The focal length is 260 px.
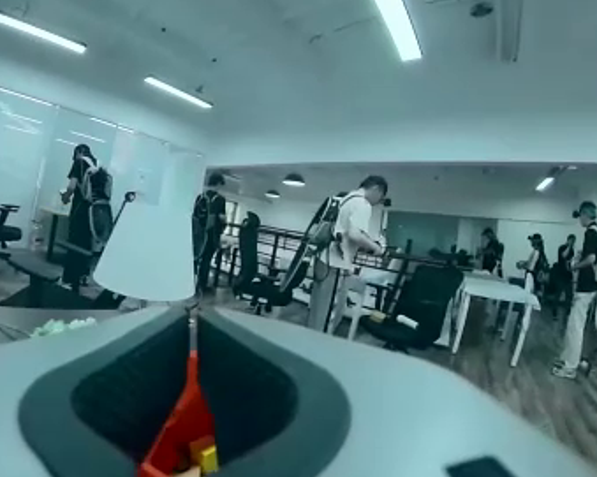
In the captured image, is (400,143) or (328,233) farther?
(400,143)

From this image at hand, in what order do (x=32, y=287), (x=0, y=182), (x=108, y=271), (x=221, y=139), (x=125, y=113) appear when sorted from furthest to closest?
(x=221, y=139), (x=125, y=113), (x=0, y=182), (x=32, y=287), (x=108, y=271)

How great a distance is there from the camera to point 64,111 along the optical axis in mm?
2693

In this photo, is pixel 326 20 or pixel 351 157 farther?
pixel 351 157

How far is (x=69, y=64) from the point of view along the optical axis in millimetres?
2544

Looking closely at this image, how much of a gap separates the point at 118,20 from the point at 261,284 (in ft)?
13.404

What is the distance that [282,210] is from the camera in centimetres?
551.5

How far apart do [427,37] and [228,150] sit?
3895 mm

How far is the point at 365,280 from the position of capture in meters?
2.617

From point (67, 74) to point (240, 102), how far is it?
11.069 ft

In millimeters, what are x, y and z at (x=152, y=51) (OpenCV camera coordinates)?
(-2174, -3011, 3116)

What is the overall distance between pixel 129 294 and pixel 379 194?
2.295 metres

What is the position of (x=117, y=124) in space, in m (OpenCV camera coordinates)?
(-3.001, -1.913, 3.472)

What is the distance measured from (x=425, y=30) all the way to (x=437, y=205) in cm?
313.2

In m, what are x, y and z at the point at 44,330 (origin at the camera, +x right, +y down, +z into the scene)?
(-0.485, 0.224, 0.378)

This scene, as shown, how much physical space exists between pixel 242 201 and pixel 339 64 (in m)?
3.134

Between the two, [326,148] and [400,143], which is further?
[326,148]

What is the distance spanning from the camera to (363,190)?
237.6 centimetres

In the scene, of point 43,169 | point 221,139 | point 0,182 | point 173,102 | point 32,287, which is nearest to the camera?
point 32,287

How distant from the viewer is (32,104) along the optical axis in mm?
2248

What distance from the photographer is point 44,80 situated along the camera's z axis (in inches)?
90.37

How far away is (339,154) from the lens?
399.6cm

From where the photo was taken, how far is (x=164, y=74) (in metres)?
3.802
